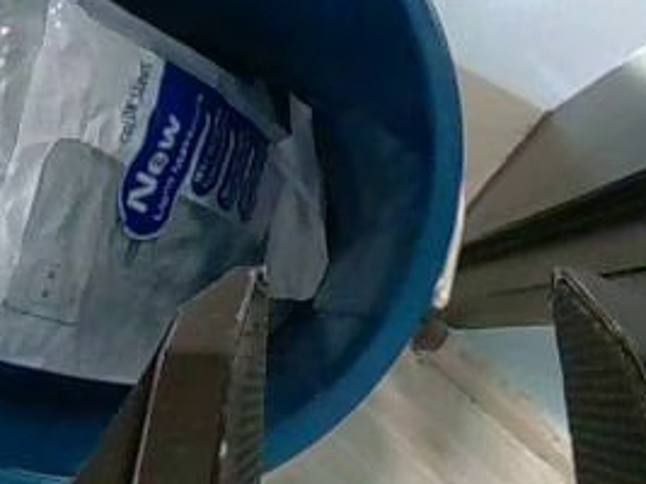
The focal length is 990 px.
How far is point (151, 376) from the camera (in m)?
0.090
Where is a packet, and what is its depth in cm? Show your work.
Location: (42, 194)
Edge pixels: (23, 366), (125, 11)
Size in the image = √((125 - 23)² + (366 - 11)²) = 369 px
Physical size ≈ 18.3 cm
Depth = focal length × physical size / size in the image = 990 × 18.3 / 369 = 49.1 cm
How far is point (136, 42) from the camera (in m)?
0.512
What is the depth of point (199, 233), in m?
0.578
